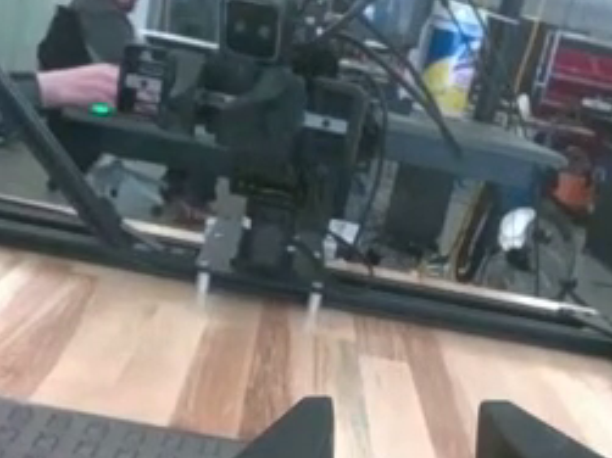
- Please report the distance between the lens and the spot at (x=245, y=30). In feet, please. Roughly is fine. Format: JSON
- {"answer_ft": 2}
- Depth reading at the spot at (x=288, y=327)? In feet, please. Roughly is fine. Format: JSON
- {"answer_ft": 2}
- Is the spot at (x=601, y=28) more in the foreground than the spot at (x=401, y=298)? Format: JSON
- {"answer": false}
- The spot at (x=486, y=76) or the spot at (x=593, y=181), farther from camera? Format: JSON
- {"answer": "spot at (x=593, y=181)"}
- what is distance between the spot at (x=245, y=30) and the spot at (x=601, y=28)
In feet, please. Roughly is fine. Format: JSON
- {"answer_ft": 15}
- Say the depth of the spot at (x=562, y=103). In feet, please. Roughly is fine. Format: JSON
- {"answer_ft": 16}
